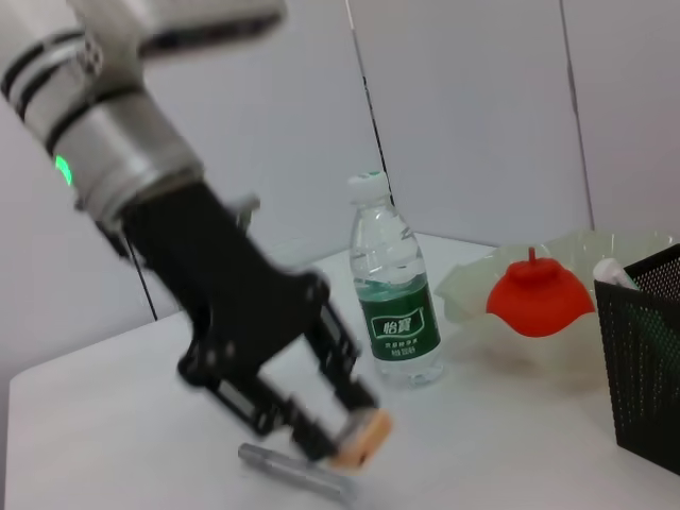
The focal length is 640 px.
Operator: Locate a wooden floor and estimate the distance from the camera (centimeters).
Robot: I can't spot any wooden floor.
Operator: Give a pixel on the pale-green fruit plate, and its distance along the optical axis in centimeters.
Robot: <473, 288>, 60.2 cm
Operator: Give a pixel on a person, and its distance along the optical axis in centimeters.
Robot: I can't see the person here.
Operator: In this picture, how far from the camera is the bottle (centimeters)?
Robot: 49.9 cm
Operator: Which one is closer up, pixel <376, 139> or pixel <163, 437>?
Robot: pixel <163, 437>
